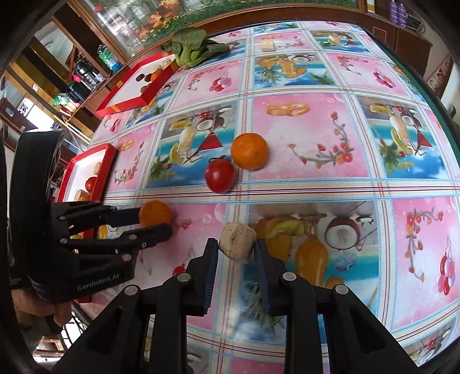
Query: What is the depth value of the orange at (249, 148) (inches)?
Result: 6.1 inches
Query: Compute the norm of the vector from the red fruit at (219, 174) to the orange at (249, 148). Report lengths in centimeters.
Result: 3.6 centimeters
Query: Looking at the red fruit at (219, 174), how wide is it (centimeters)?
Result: 2.8 centimeters
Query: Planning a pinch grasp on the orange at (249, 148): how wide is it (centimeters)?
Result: 3.6 centimeters
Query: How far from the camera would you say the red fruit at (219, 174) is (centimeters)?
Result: 15.5 centimeters
